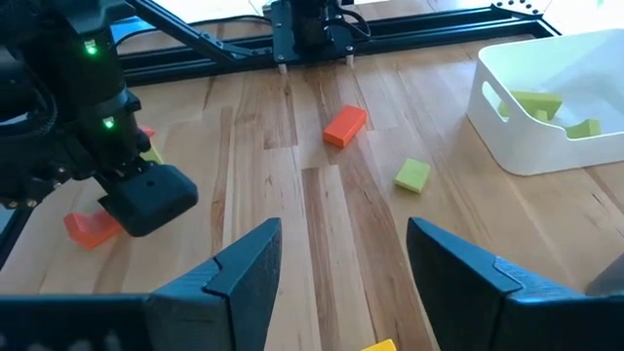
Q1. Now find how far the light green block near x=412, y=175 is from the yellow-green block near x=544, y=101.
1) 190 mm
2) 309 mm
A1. 1) 190 mm

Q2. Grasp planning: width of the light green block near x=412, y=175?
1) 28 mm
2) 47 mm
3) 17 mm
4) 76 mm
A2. 1) 28 mm

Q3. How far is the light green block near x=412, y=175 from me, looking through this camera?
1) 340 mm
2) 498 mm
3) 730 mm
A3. 1) 340 mm

